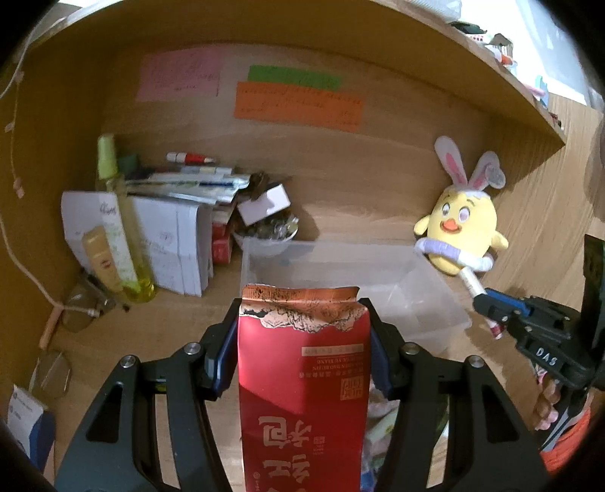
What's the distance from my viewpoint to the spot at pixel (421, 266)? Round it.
32 cm

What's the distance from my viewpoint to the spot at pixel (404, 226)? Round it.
48 cm

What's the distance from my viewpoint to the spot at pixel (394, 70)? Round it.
29 cm

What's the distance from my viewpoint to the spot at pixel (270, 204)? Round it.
33 cm

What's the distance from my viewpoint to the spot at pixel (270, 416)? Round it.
7 cm

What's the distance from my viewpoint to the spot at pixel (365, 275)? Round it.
35 cm

